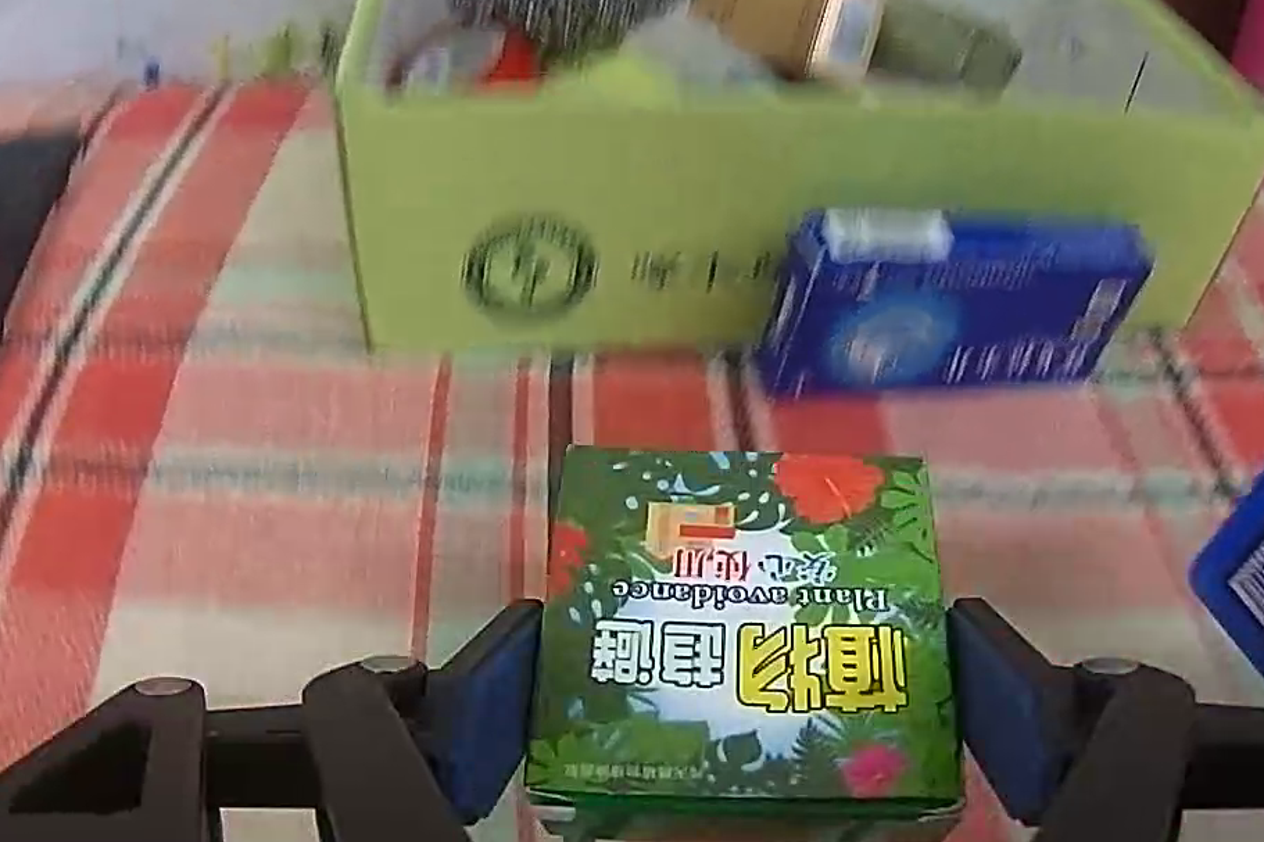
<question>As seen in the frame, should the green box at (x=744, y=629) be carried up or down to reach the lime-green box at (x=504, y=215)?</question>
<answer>up</answer>
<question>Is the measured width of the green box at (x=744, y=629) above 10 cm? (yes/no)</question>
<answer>No</answer>
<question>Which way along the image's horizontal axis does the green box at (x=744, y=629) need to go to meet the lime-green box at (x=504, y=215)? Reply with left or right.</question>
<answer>left</answer>
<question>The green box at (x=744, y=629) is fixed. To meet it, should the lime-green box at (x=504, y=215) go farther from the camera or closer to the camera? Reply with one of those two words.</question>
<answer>closer</answer>
